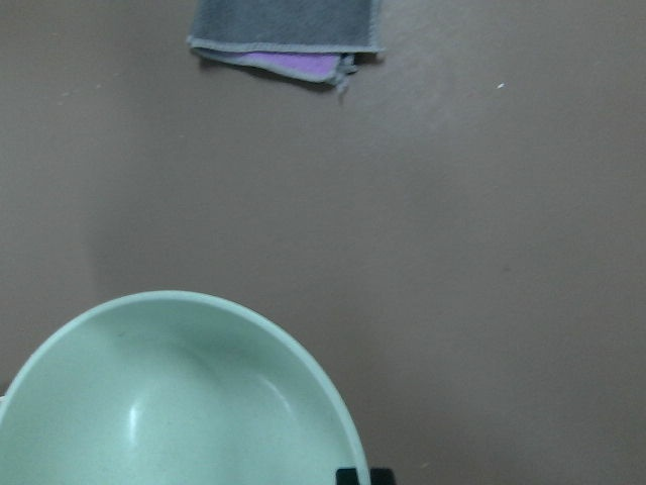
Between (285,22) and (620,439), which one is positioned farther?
(285,22)

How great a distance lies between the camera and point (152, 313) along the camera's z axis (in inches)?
7.43

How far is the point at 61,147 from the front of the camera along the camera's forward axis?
1.139 feet

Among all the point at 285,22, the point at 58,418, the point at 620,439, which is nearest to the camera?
the point at 58,418

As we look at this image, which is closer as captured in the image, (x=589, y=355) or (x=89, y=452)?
(x=89, y=452)

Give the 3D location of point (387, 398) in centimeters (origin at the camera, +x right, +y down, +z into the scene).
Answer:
(4.1, 10.3, 30.4)

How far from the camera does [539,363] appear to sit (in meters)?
0.295

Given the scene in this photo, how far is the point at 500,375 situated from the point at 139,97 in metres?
0.315

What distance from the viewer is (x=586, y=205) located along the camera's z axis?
29.7cm

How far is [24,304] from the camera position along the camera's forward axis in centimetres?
34.3

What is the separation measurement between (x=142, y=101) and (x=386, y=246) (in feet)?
0.674

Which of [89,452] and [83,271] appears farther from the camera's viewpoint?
[83,271]

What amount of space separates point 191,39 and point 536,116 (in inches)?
9.62

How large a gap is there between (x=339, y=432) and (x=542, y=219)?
0.199 metres

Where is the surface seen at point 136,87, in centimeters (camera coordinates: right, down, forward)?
(-13.8, -11.3, 34.3)

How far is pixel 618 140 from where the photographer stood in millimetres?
297

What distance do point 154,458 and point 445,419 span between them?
7.14 inches

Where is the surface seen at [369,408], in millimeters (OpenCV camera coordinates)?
(30, 110, 305)

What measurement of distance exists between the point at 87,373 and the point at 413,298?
19.4 cm

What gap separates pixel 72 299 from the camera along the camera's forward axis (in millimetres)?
338

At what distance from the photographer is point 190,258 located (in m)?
0.328

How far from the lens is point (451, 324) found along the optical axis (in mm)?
303

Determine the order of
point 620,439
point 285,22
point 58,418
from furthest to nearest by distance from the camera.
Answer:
point 285,22
point 620,439
point 58,418
